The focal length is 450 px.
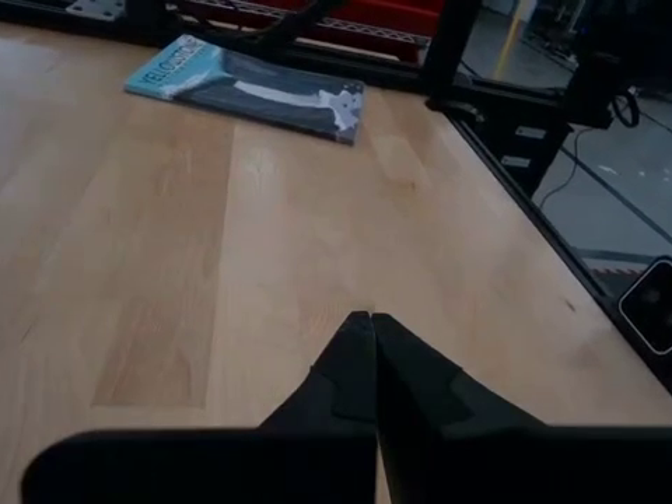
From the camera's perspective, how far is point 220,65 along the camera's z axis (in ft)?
1.577

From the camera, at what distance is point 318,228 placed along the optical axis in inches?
11.67

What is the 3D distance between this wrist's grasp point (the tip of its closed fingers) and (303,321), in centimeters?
12.3

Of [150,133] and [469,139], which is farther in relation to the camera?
[469,139]

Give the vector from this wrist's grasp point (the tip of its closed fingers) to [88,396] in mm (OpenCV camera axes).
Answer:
(-104, 36, 62)

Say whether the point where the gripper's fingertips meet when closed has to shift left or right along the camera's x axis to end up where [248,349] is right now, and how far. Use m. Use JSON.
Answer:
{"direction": "left", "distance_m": 0.050}

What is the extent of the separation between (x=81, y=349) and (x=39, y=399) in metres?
0.026

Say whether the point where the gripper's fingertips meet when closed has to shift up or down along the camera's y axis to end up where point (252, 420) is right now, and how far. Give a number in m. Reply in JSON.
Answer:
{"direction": "down", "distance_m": 0.047}

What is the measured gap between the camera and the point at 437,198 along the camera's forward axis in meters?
0.367

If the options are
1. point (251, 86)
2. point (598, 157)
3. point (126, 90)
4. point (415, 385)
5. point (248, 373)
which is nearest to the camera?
point (415, 385)

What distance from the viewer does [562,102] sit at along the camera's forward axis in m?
0.635

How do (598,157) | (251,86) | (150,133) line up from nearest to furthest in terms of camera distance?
(150,133)
(251,86)
(598,157)

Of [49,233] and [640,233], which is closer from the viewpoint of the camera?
[49,233]

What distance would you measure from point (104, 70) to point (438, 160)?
33.0 centimetres

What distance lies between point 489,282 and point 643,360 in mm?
95

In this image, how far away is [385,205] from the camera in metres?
0.341

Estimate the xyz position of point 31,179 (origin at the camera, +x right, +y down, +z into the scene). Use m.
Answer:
(-0.186, -0.044, 0.274)

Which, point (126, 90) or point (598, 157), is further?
point (598, 157)

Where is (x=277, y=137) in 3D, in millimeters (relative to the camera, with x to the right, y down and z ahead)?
(-51, -99, 393)

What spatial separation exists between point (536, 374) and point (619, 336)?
0.080 m

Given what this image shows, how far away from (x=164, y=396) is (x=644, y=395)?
0.235m

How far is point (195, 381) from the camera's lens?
187 millimetres

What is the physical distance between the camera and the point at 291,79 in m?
0.496

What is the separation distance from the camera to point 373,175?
376mm

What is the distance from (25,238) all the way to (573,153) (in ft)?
10.498

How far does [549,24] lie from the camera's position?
4.354 metres

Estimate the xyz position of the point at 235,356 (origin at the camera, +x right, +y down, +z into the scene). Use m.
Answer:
(-0.045, 0.047, 0.202)
